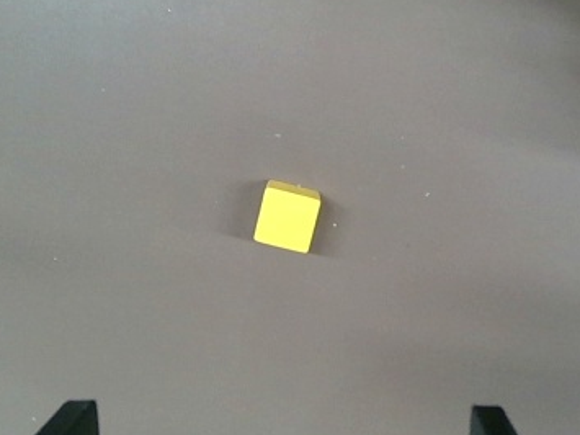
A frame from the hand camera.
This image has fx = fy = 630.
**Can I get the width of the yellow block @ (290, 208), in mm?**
The yellow block @ (290, 208): about 49 mm.

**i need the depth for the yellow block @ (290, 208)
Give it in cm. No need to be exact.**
Roughly 55 cm from the viewpoint.

